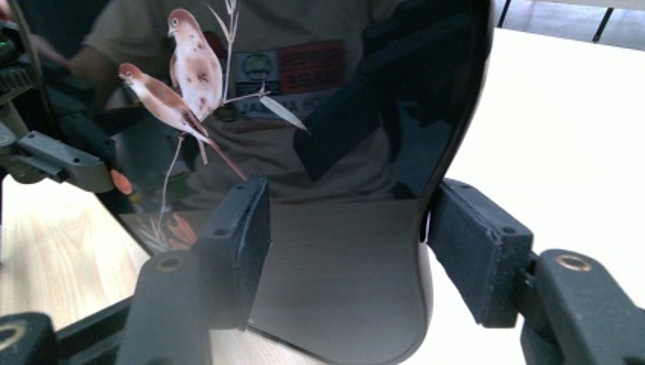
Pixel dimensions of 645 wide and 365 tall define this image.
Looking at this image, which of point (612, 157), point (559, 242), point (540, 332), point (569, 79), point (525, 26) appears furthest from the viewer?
point (525, 26)

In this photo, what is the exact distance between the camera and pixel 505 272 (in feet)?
0.222

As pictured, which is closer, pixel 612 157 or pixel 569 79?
pixel 612 157

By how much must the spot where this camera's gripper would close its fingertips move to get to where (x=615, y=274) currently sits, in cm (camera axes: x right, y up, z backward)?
(16.5, -4.8, -8.2)

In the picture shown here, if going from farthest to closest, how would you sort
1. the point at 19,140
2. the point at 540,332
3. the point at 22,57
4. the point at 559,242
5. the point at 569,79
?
the point at 569,79, the point at 559,242, the point at 22,57, the point at 19,140, the point at 540,332

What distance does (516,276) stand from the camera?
68 millimetres

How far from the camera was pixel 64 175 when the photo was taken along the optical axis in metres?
0.170

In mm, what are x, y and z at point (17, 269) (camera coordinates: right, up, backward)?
(-287, -83, -310)

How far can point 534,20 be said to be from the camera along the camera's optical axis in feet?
5.602

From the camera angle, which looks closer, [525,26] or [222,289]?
[222,289]

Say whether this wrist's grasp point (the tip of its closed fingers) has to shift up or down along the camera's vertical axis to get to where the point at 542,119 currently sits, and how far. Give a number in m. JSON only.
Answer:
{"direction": "up", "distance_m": 0.063}

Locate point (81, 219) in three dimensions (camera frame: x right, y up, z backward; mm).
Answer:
(-250, -39, -340)

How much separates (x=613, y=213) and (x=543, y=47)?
0.766ft

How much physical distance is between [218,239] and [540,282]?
6.2cm

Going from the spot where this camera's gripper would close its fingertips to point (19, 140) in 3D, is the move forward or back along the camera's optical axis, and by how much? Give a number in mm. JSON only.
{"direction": "forward", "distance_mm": 55}

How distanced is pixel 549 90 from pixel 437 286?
0.239 meters

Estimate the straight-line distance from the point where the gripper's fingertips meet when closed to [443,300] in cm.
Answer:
13.4

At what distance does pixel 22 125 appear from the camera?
183 mm

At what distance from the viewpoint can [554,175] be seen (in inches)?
9.88

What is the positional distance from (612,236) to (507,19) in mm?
1890

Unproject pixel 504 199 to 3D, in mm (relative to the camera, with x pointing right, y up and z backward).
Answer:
(136, -14, -246)

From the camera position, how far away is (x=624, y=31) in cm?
125.3

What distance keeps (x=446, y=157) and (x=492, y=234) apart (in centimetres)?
3.6

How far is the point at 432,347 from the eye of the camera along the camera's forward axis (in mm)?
189

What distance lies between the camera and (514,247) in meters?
0.066

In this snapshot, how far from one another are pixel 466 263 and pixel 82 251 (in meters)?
0.349

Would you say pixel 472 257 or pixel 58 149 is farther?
pixel 58 149
